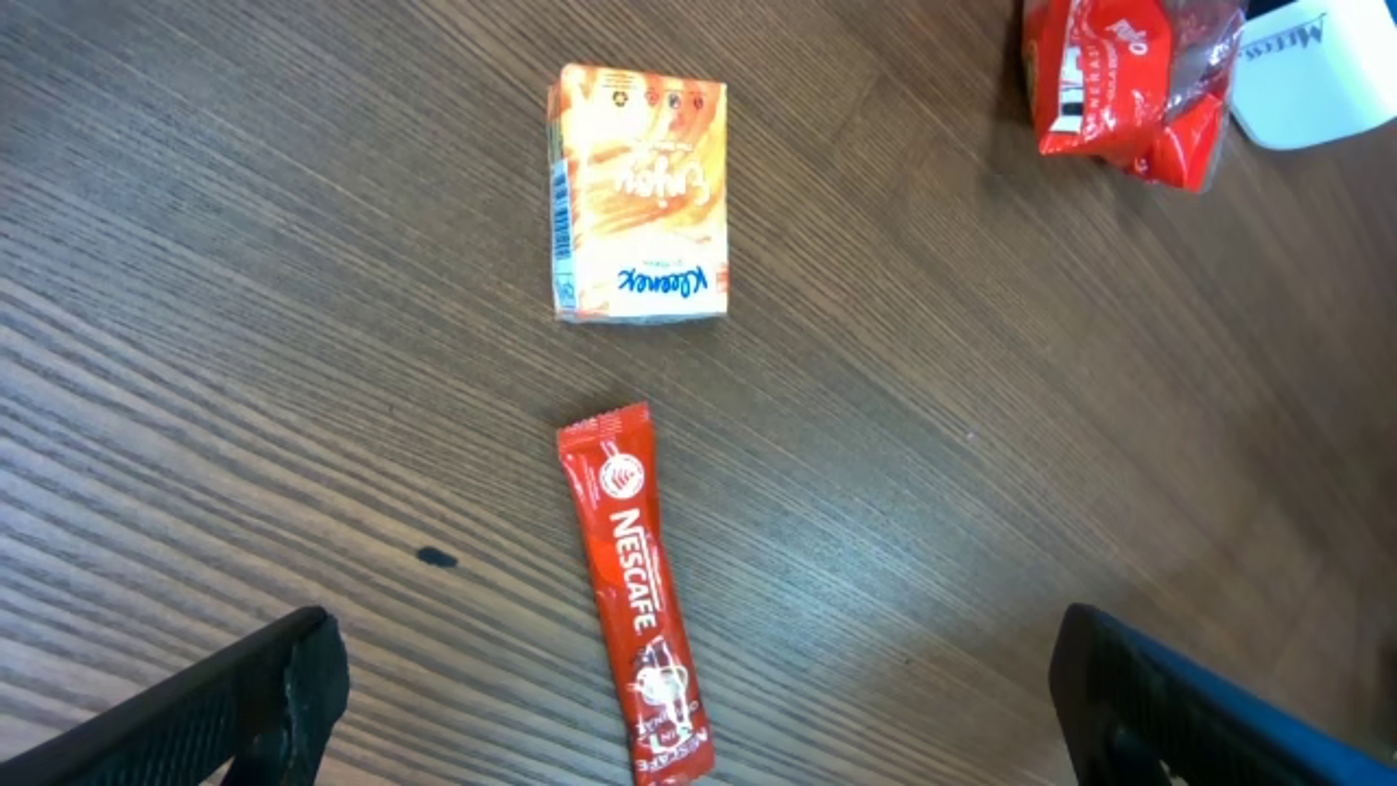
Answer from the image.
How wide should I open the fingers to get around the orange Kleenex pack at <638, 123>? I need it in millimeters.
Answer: 54
